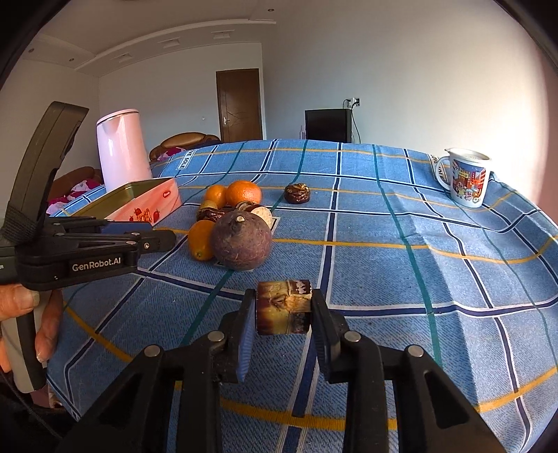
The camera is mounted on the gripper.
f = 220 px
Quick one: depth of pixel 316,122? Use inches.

71.6 inches

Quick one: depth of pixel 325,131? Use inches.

67.7 inches

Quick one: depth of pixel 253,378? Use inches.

3.8 inches

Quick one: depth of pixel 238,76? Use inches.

132.9 inches

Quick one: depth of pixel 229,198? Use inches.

10.5 inches

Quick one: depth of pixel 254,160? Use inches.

17.8 inches

